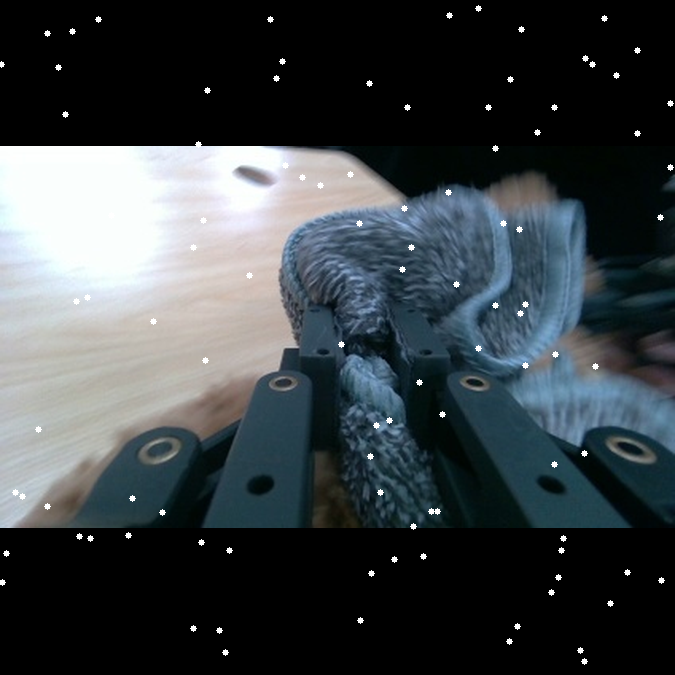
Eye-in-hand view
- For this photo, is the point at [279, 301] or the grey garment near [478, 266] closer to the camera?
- The grey garment near [478, 266].
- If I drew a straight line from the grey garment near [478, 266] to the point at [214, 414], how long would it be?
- ~15.8 cm.
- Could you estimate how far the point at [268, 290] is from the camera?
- ~28.9 cm.
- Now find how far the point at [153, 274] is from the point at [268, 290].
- ~8.6 cm.
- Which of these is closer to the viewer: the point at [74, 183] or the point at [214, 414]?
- The point at [214, 414].
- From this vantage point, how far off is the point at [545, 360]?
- ~10.7 cm.
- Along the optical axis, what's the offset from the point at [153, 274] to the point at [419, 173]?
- ~109.5 cm.
